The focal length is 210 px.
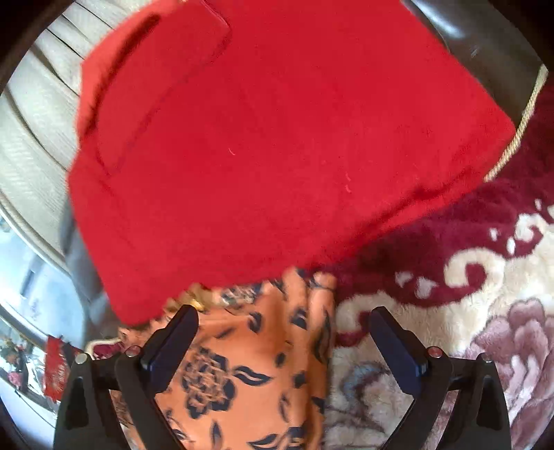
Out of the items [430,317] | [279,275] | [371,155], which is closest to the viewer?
[430,317]

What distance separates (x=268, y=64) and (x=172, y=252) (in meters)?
0.28

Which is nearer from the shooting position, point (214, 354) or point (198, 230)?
point (214, 354)

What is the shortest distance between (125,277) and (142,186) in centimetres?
19.7

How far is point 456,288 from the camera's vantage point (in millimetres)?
108

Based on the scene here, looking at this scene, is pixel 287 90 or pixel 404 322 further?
pixel 287 90

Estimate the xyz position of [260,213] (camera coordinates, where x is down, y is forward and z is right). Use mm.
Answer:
(-27, 223, -19)

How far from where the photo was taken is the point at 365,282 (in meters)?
0.16

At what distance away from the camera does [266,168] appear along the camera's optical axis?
0.21 meters

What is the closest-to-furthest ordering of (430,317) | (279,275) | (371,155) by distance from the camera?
(430,317)
(371,155)
(279,275)

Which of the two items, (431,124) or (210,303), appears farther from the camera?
(210,303)

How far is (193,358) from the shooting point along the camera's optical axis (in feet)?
0.66

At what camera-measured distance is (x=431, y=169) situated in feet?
0.50

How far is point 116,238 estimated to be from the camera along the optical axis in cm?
32.8

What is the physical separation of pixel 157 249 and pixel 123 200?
0.12 meters

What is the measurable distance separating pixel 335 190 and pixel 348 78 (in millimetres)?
121

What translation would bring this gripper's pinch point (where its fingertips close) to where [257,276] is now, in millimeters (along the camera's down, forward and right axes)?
(7, 111, -25)

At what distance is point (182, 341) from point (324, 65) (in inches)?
10.23

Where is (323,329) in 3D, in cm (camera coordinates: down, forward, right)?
(7.2, 15.4, 3.6)

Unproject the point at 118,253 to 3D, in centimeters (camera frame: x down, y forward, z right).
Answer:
(3.1, 33.5, -32.1)

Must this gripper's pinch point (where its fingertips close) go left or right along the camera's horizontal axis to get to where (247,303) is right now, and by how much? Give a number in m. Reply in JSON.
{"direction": "left", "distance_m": 0.035}

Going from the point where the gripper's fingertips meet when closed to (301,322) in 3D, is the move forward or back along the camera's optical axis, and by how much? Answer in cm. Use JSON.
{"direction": "forward", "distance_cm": 3.7}

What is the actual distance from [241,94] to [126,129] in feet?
0.80

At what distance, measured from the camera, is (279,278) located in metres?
0.23

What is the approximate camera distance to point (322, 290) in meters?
0.17

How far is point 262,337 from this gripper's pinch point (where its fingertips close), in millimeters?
74

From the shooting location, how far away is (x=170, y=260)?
11.19 inches
